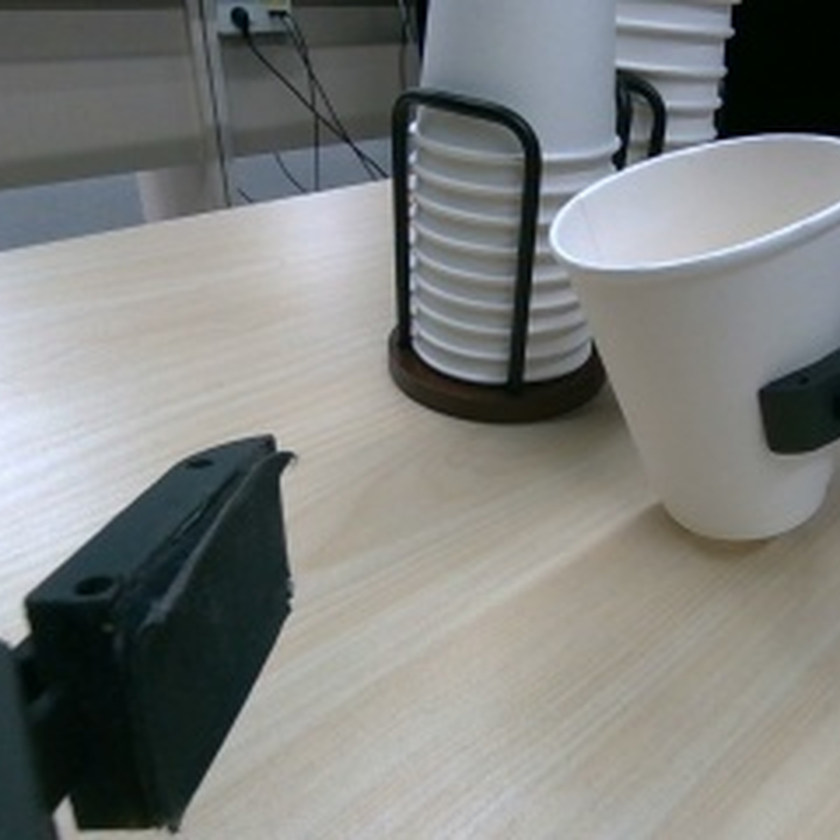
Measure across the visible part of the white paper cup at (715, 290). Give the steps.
Real size ≈ 13.0 cm
Opposite edges: (715, 145), (715, 537)
Apparent size = 537 − 145 = 392 px
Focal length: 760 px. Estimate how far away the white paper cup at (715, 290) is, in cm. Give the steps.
Depth = focal length × real size ÷ apparent size = 760 × 13.0 ÷ 392 = 25.2 cm
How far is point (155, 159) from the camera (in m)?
1.268
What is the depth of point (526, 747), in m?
0.199
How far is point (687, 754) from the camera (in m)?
0.200
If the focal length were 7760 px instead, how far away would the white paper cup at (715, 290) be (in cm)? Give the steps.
Depth = focal length × real size ÷ apparent size = 7760 × 13.0 ÷ 392 = 257.3 cm
